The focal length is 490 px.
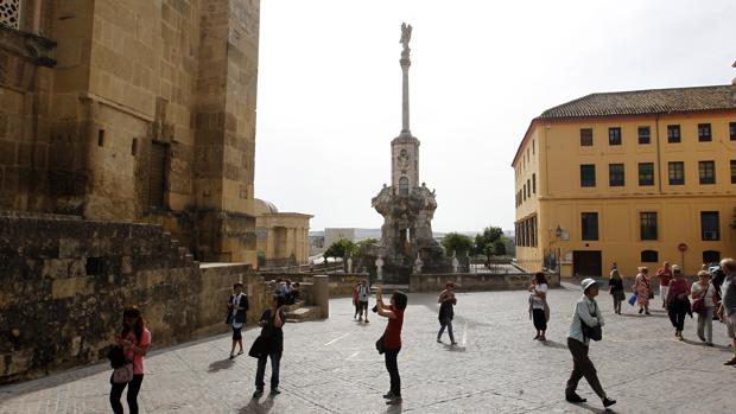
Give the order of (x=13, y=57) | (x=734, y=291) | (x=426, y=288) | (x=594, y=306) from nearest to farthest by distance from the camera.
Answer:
1. (x=594, y=306)
2. (x=734, y=291)
3. (x=13, y=57)
4. (x=426, y=288)

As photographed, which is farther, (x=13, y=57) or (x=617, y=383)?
(x=13, y=57)

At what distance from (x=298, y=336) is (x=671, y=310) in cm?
849

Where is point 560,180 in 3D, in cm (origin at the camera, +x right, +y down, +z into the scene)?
(1318, -178, 3350)

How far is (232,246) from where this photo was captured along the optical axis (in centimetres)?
1477

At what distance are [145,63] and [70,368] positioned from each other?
7.68 meters

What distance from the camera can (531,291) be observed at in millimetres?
11445

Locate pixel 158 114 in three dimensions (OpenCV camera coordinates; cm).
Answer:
(-560, -247, 1309)

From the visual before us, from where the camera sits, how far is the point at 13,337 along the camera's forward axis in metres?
6.51

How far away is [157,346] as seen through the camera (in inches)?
365

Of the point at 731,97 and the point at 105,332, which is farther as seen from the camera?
the point at 731,97

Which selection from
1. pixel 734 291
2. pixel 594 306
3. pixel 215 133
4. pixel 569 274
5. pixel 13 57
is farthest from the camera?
pixel 569 274

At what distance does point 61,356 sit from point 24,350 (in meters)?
0.58

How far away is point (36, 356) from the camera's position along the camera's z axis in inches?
267

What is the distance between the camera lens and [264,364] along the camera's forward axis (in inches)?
261

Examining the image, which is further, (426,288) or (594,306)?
(426,288)

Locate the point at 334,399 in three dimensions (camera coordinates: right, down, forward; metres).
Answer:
(-0.45, 2.53, 6.45)

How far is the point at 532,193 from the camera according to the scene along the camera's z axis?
38.1 m

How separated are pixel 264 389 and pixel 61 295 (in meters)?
3.33

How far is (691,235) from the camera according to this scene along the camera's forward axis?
3192cm

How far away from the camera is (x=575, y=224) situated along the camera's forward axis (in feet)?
108

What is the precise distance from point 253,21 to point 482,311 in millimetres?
12518

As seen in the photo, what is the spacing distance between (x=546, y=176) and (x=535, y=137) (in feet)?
11.3
